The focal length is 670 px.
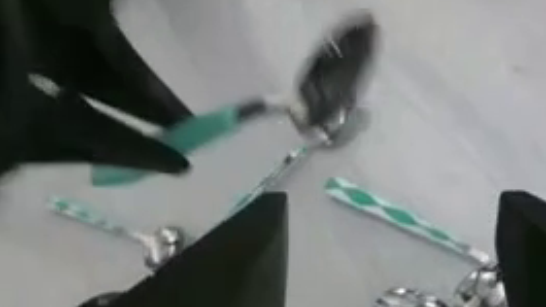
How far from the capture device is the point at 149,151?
0.923 feet

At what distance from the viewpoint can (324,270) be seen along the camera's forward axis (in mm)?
467

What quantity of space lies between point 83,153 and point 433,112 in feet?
0.952

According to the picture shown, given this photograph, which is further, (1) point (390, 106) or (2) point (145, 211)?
(2) point (145, 211)

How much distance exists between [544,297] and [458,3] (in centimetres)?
46.0

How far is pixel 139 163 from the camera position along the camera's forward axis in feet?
0.926

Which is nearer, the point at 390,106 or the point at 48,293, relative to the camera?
the point at 390,106

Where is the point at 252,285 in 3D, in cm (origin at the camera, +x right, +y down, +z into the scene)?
(-0.2, 1.5, 7.9)

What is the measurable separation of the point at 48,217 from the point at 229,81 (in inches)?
8.02

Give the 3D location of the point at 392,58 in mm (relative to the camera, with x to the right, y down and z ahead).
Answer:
(95, -75, 518)

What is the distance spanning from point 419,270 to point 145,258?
224 mm

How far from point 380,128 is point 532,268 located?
0.409m

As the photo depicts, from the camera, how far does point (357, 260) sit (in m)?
0.458

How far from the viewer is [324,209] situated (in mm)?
488

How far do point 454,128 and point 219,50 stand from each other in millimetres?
242

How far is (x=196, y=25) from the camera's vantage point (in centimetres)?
64.1

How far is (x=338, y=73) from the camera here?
0.252 metres

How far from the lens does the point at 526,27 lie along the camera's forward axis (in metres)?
0.473

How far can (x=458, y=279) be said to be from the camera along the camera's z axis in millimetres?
420

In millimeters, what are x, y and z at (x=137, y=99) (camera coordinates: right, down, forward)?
(-57, -23, 287)
